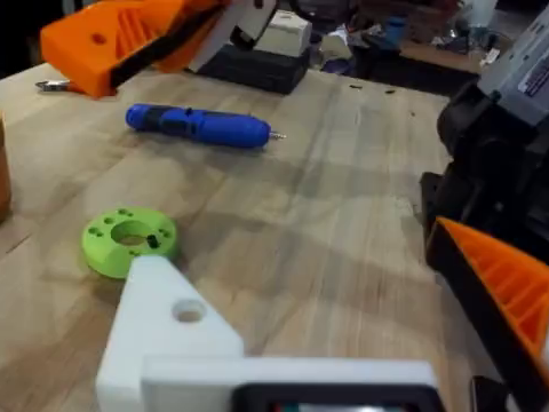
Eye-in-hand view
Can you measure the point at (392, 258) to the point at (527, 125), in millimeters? 175 millimeters.
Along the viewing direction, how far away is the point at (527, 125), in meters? 0.410 meters.
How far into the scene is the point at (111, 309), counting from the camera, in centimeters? 33.3 centimeters.
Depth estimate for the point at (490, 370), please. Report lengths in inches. 13.8 inches.
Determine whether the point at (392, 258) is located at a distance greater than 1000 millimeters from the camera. Nope.
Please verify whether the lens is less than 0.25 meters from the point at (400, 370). Yep.
